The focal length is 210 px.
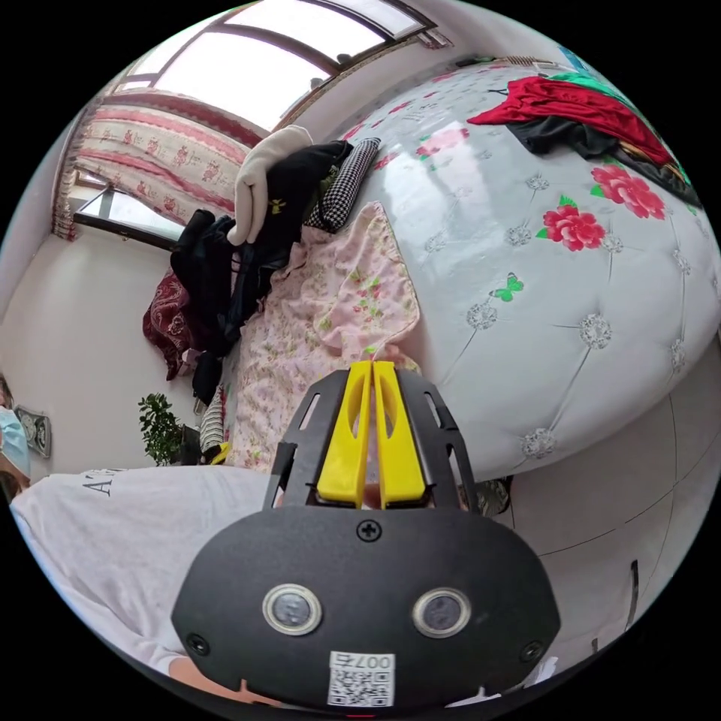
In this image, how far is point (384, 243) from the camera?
1.163ft

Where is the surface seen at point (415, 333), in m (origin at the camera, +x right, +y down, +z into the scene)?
(0.074, -0.047, 0.279)

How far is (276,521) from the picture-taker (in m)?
0.046

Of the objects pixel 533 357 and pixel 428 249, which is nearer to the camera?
pixel 533 357

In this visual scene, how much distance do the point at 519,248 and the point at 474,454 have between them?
25.6 centimetres

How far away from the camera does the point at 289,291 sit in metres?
0.596

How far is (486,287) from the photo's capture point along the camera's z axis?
0.733 ft

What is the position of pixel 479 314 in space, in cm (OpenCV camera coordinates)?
(14.0, -6.3, 22.4)

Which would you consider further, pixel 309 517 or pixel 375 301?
pixel 375 301

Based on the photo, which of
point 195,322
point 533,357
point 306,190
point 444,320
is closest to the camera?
point 533,357

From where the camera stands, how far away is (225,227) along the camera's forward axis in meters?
0.574

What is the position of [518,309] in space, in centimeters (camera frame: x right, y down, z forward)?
(17.5, -6.5, 19.2)

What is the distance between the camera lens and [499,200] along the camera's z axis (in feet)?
0.718

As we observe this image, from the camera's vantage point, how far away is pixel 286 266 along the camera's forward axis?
2.224 ft

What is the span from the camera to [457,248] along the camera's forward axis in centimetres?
26.1

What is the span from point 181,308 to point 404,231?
916 millimetres

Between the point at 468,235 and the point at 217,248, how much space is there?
29.53 inches

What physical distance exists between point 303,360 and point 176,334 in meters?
1.459

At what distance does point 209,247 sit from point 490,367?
848mm

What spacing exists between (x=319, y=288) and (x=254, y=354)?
0.335 metres

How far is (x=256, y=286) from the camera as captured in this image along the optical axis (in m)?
0.765

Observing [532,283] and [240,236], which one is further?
[240,236]

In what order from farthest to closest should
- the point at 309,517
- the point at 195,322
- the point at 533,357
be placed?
the point at 195,322
the point at 533,357
the point at 309,517
